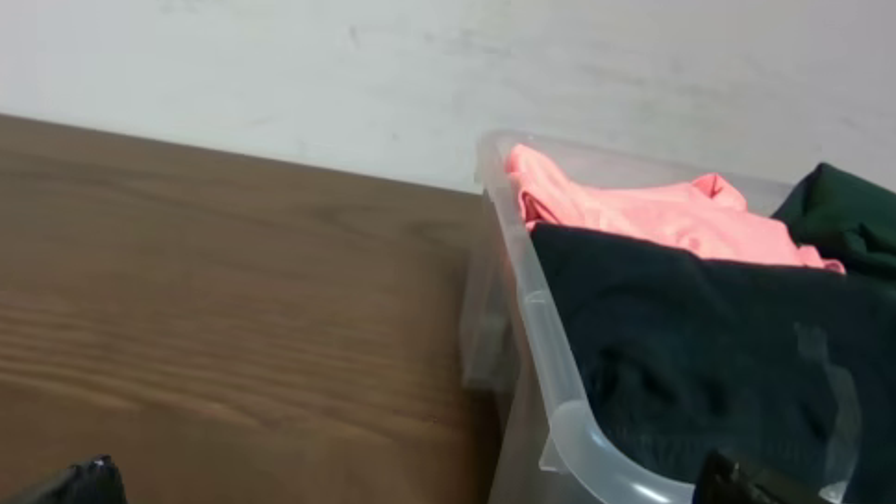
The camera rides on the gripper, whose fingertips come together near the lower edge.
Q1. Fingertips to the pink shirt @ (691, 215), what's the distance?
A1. Right now, the pink shirt @ (691, 215) is 0.281 meters from the gripper tips.

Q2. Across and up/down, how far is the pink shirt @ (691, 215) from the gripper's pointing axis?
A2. Aligning the claw with the pink shirt @ (691, 215) in the gripper frame takes 0.158 meters to the right and 0.042 meters down.

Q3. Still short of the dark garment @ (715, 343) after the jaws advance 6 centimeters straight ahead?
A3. yes

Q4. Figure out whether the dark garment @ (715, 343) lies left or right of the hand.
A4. In the photo, the dark garment @ (715, 343) is found to the right of the gripper.

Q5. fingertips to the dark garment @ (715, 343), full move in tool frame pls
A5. In the end effector's own frame, reaching the dark garment @ (715, 343) takes a move of 0.116 meters to the right, 0.047 meters down and 0.112 meters forward.

